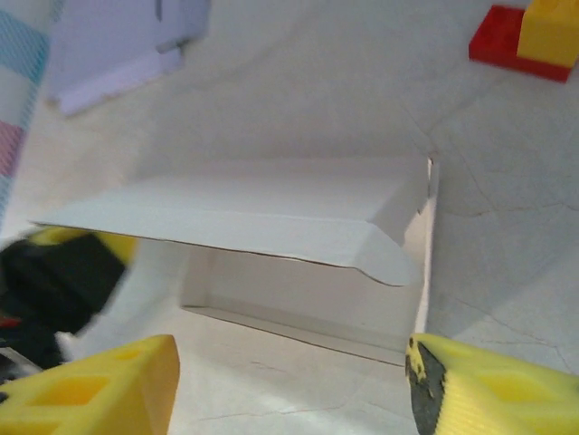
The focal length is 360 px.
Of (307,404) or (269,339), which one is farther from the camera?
(269,339)

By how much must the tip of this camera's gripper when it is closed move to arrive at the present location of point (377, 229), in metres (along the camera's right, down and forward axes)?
(0.032, -0.031, 0.037)

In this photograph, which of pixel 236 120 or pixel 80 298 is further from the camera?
pixel 236 120

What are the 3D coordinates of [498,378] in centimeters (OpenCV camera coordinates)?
(4.3, 3.2, 7.0)

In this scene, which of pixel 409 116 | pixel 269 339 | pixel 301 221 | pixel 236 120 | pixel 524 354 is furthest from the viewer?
pixel 236 120

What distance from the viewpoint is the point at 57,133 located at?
0.530 meters

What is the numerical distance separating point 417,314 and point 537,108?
16.0 centimetres

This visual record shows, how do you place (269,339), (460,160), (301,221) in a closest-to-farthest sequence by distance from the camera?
(301,221), (460,160), (269,339)

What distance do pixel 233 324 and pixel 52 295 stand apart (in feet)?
0.481

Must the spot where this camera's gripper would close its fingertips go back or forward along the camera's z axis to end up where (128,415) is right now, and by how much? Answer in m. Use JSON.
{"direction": "back", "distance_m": 0.025}

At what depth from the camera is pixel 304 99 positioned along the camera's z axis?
0.326 m

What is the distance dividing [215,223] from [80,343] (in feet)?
1.173

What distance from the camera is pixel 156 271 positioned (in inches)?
14.73

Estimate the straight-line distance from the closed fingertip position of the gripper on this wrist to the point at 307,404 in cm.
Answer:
20.8

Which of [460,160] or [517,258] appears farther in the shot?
[460,160]

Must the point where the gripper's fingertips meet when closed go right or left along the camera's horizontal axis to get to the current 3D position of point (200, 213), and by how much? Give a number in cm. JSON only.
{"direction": "left", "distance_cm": 4.2}

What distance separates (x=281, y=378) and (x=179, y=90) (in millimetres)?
330

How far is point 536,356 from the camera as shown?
0.689 feet

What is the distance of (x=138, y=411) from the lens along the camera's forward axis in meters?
0.072

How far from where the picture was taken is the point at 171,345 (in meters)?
0.090

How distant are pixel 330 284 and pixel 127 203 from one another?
16.0 cm

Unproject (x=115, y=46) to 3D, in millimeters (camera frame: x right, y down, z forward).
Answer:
(-225, -228, 467)

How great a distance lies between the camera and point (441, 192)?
0.254 metres

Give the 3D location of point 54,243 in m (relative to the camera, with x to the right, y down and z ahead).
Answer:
(-0.141, 0.015, 0.215)

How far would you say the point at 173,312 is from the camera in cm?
35.3

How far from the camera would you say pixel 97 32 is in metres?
0.492

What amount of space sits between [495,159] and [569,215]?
0.055 meters
